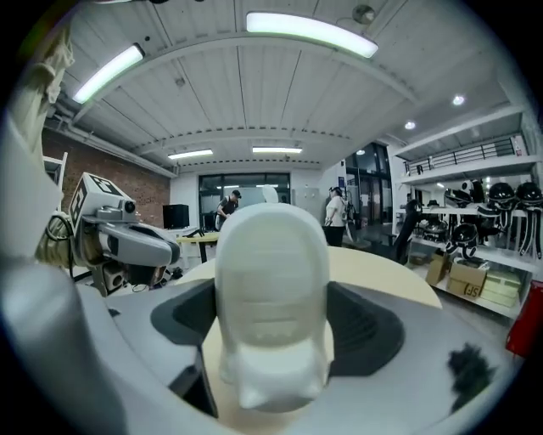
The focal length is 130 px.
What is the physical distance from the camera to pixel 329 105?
172.0 cm

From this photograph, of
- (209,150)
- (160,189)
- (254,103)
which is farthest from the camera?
(160,189)

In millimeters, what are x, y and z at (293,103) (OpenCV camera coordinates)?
(356, -1942, 1742)

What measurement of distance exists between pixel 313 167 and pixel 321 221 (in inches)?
79.73

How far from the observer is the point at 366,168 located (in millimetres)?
4904

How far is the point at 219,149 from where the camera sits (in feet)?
10.72

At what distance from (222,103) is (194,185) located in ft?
10.53

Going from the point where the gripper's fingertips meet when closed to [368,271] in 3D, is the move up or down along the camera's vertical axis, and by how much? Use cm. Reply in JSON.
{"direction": "down", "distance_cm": 19.8}

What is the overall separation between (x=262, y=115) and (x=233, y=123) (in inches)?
24.69

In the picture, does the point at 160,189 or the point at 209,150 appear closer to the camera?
the point at 209,150

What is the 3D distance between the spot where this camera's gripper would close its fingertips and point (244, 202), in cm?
462.7

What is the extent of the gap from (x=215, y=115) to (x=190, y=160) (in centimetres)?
230.6

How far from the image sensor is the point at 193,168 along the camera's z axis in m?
3.98

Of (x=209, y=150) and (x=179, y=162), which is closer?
(x=209, y=150)

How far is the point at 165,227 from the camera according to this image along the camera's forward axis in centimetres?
203.0

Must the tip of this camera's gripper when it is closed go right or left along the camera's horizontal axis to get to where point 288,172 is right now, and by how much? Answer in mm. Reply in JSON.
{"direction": "right", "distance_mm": 584}

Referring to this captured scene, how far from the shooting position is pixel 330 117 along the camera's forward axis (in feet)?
6.66

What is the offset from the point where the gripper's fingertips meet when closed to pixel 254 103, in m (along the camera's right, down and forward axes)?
(-0.298, -1.972, 1.618)

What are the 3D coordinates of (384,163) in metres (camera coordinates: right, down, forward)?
(5.661, -2.723, 4.988)

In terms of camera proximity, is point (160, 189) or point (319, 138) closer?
point (319, 138)

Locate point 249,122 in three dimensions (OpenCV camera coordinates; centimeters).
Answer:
(-47.1, -191.5, 223.2)

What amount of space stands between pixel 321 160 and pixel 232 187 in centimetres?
334.0

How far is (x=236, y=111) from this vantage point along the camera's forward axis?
6.192 ft

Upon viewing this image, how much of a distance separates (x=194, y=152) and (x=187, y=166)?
183.5cm

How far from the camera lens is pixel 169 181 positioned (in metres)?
3.80

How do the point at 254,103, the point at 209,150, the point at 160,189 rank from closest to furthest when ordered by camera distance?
the point at 254,103 → the point at 209,150 → the point at 160,189

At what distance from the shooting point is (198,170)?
13.187 ft
